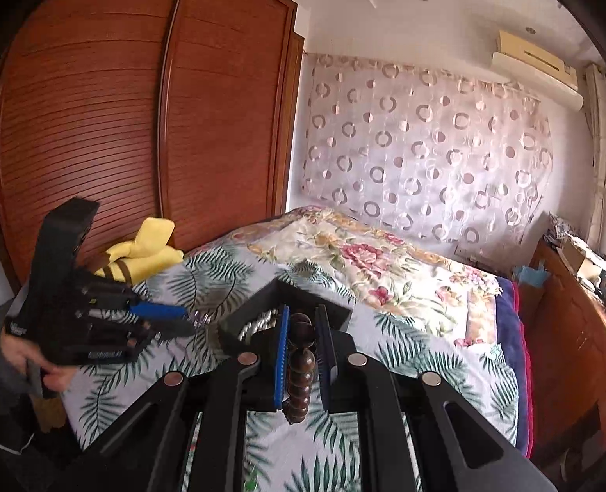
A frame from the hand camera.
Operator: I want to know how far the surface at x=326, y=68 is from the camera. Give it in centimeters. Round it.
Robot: ~180 cm
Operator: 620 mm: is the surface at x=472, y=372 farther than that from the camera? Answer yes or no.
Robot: No
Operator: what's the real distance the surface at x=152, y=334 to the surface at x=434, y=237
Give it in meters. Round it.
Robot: ~2.13 m
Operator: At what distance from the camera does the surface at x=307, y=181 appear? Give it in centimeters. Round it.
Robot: ~234 cm
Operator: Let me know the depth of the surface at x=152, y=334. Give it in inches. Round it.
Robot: ~6 in
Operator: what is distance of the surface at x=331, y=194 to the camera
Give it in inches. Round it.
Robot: ~89 in
